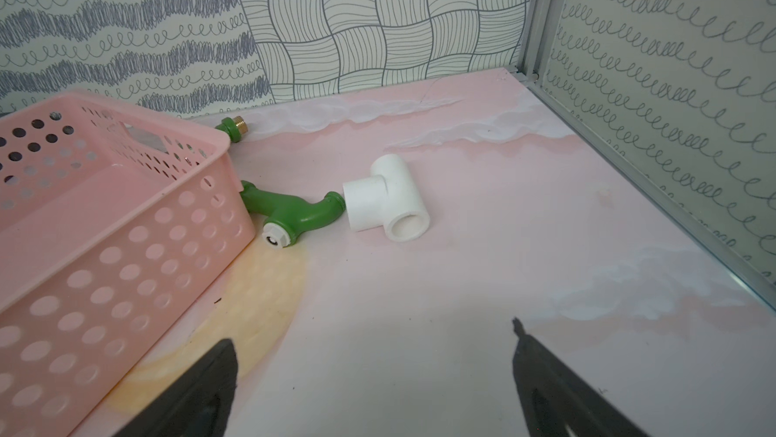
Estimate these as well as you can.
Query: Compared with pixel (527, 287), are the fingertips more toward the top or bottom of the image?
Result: Bottom.
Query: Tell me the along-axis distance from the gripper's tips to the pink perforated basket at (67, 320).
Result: 3.8 centimeters.
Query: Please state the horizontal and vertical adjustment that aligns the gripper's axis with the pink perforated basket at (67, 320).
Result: 15.1 centimeters left, 3.0 centimeters down.
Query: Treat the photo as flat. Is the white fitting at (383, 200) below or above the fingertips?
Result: Above.
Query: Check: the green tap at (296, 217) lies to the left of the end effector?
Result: Yes.
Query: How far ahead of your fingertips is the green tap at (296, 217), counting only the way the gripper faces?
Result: 13.7 centimeters.
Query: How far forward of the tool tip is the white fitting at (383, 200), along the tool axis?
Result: 13.0 centimeters.
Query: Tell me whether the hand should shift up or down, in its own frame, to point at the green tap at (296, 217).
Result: Down.
